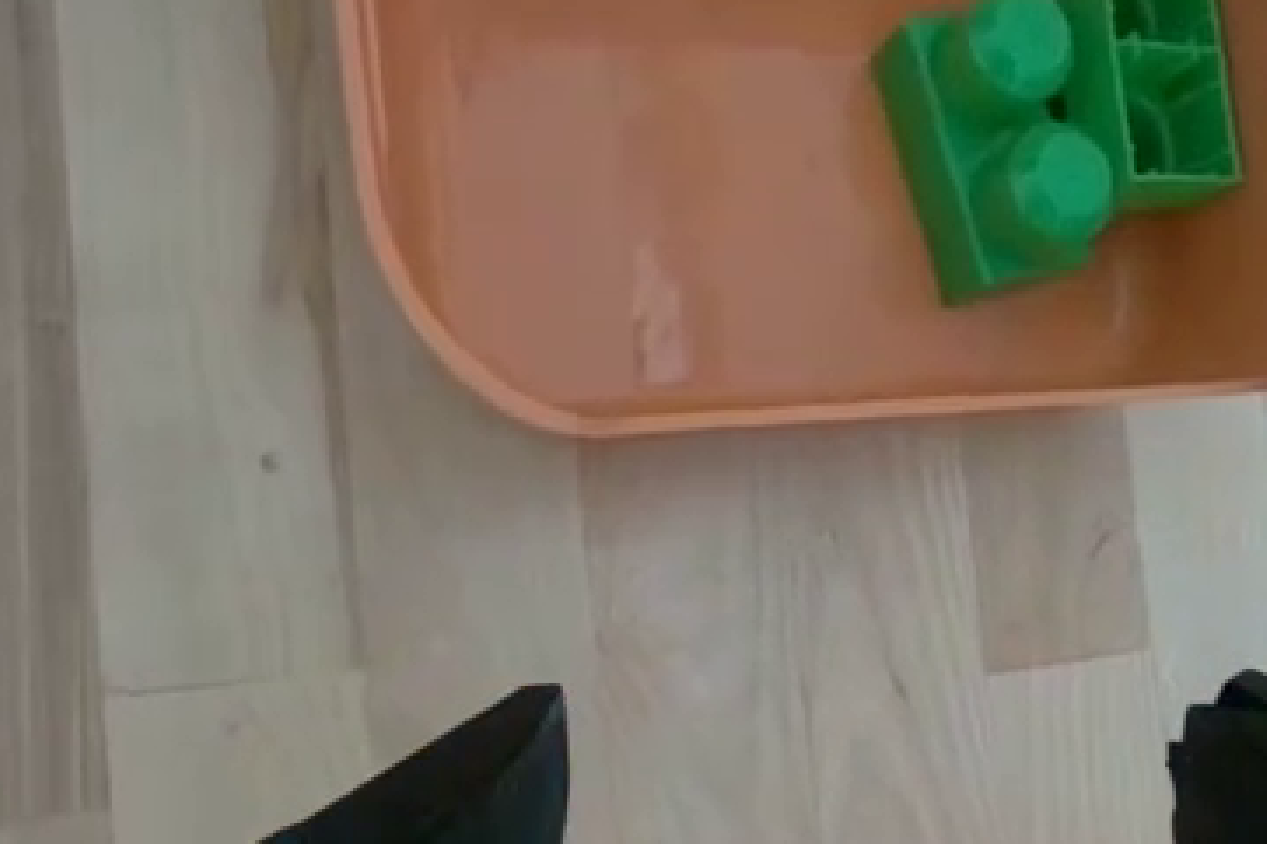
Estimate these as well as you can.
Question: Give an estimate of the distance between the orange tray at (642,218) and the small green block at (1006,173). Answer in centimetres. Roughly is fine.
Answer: 8

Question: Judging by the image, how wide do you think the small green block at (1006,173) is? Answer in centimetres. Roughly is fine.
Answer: 4

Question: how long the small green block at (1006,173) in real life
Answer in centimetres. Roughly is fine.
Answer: 6

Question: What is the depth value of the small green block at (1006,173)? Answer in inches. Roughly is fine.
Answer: 9

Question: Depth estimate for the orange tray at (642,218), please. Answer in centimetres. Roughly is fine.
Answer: 25

